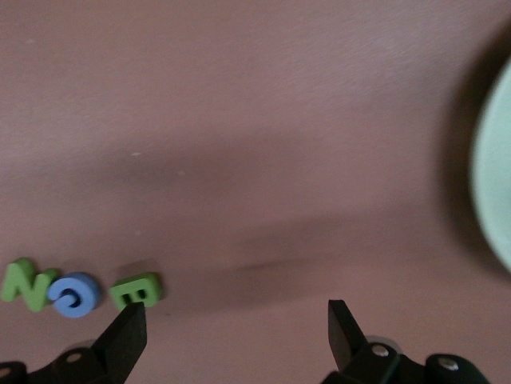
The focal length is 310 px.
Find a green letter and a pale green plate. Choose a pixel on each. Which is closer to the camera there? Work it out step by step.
Green letter: pixel (142, 287), depth ≈ 20.9 cm
Pale green plate: pixel (492, 143), depth ≈ 17.4 cm
Compare the depths: 17.4 < 20.9
Closer: pale green plate
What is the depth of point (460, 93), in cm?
18.2
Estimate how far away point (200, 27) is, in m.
0.178
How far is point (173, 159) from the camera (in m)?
0.196
